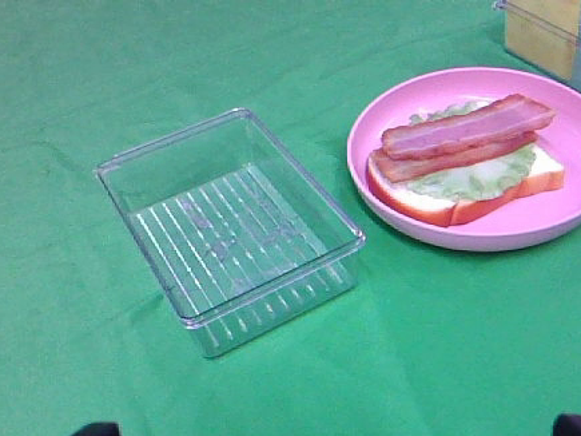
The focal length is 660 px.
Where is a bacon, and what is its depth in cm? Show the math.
Pixel: (516, 114)
Edges: (385, 151), (546, 106)
Size in pixels = √((546 − 385)² + (151 − 106)²) = 167 px
Real size ≈ 13.5 cm
Depth = focal length × real size ÷ size in pixels = 660 × 13.5 ÷ 167 = 53.4 cm
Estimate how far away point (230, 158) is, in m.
0.561
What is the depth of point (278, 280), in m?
0.413
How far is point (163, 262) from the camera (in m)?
0.501
